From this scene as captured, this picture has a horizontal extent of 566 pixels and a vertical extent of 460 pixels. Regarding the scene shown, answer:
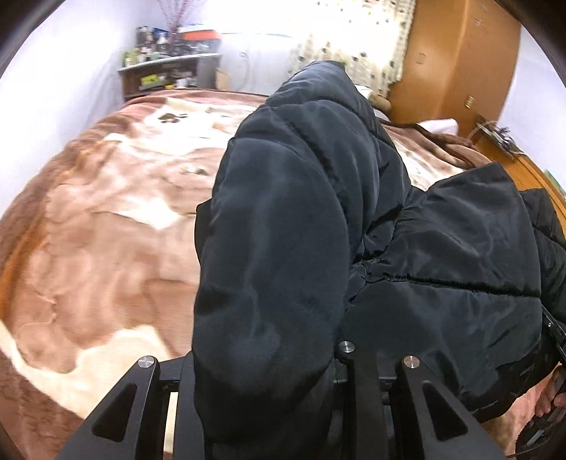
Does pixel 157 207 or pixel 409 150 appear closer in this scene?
pixel 157 207

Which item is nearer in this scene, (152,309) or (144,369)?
(144,369)

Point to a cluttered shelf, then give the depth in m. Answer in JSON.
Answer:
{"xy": [168, 76], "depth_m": 1.249}

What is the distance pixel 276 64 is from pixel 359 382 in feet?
6.64

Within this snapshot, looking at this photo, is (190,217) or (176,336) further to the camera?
(190,217)

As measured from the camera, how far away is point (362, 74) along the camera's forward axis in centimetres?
146.7

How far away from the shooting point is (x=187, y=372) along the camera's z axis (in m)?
0.07

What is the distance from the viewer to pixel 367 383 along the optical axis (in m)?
0.06

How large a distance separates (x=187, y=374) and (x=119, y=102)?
6.607ft

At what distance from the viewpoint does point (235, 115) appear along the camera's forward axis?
77.0 cm

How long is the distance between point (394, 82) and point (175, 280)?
1.99 meters

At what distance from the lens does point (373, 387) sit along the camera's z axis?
0.06 metres

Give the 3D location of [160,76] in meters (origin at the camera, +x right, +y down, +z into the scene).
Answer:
(-0.942, -1.229, 1.219)

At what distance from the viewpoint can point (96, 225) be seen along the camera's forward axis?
307mm

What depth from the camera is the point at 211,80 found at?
4.634ft

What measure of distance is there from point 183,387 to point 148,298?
0.873ft

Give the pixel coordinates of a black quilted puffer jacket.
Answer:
[443,254]

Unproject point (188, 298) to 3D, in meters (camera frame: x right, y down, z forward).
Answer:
(-0.136, 0.096, 0.286)

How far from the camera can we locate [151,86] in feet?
3.97

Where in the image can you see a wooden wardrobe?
(457,58)
